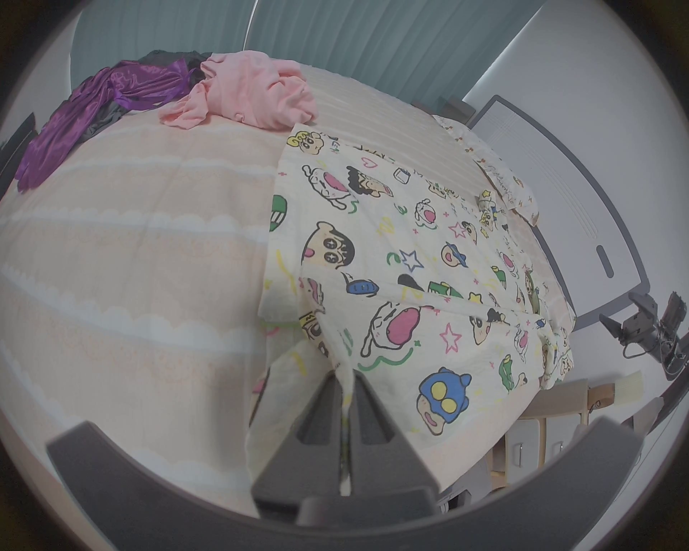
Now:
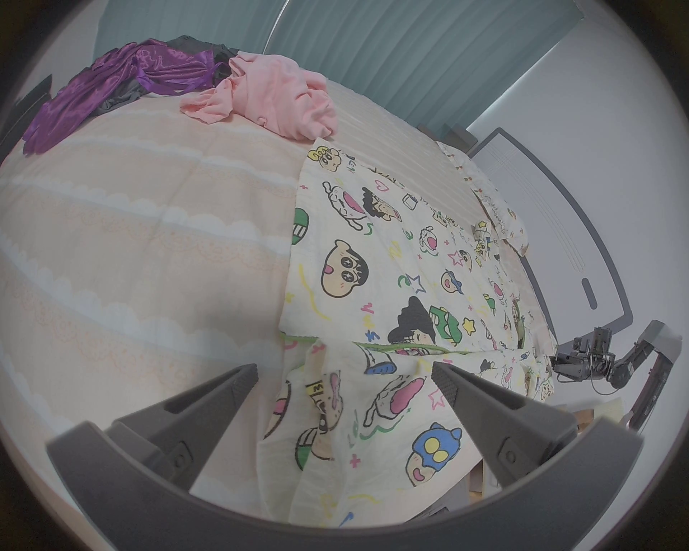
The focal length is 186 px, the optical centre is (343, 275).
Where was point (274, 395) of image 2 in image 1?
[256, 378]
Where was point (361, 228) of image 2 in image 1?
[344, 207]
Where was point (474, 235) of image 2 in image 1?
[479, 206]
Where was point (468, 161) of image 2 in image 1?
[468, 132]
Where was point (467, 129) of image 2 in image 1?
[464, 100]
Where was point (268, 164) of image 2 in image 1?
[247, 157]
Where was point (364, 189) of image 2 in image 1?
[349, 168]
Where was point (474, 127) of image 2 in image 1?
[471, 97]
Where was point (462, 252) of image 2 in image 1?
[465, 223]
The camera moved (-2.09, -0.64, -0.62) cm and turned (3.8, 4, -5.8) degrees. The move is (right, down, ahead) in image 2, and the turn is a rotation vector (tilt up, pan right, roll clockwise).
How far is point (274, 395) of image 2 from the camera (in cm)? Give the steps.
Same point in image 1: (256, 378)
Lens distortion: too large to triangulate
Depth: about 8.5 cm
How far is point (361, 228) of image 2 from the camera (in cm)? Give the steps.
Same point in image 1: (344, 207)
Lens distortion: small
Corrected for the turn = (344, 207) rotated by (-3.8, -4, 5.8) degrees = (337, 220)
Shift in x = 337 - 361 = -24 px
Pixels from centre = 337 - 343 = -6 px
Depth = (focal length * move right - pixels from centre * move ahead) / shift = (186 * (-2.09) - (-6) * (-0.62)) / (-24) = (-388.74 - 3.72) / (-24) = -392.46 / (-24) = 16.4 cm
